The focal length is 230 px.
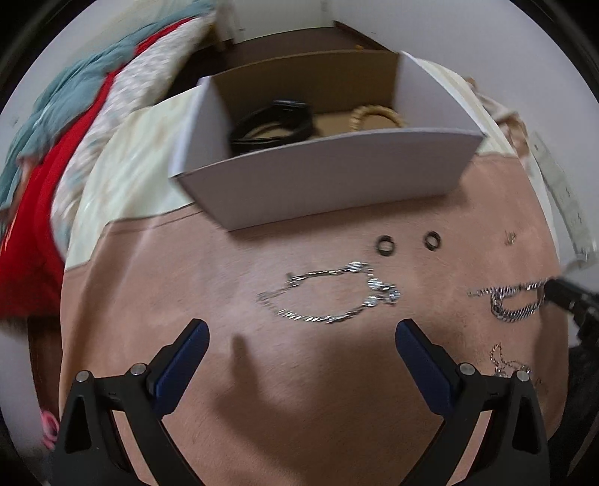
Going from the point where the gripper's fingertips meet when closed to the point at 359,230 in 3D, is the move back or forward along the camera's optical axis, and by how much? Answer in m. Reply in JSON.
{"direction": "forward", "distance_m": 0.024}

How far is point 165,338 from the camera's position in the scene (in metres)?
0.142

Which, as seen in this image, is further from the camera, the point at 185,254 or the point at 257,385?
the point at 185,254

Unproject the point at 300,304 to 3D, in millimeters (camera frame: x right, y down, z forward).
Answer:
(-1, 32, 142)

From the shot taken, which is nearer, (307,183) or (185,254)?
(307,183)

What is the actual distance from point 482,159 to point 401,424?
0.811 feet

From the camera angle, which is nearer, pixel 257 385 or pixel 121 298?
pixel 257 385

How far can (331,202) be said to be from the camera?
150mm

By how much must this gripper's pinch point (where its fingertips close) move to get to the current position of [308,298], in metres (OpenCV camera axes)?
(0.005, -0.007, 0.012)

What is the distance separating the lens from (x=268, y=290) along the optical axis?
14.8 cm

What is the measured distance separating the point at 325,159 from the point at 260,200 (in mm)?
48

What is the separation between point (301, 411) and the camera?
11.9cm

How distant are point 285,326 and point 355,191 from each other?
0.317 feet

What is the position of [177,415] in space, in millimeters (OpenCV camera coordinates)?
(-93, 121, 121)

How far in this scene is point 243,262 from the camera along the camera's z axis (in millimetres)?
156

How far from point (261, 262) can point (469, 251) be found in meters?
0.154

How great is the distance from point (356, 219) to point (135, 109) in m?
0.509

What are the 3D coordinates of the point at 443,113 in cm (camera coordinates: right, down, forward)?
(9.9, -9.8, 11.5)

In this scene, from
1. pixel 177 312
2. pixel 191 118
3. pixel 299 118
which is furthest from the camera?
pixel 299 118

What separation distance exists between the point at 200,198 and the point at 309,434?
16.0 cm

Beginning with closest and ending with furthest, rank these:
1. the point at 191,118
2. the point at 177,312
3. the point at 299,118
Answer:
1. the point at 191,118
2. the point at 177,312
3. the point at 299,118

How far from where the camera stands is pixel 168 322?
5.75 inches

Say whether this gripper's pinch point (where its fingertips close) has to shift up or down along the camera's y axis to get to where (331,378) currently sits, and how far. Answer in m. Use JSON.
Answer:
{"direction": "down", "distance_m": 0.042}

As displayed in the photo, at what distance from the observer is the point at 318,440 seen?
0.110 m

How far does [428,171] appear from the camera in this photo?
0.125 meters

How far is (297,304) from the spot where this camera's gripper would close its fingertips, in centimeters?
1.3

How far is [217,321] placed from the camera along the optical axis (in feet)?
0.472
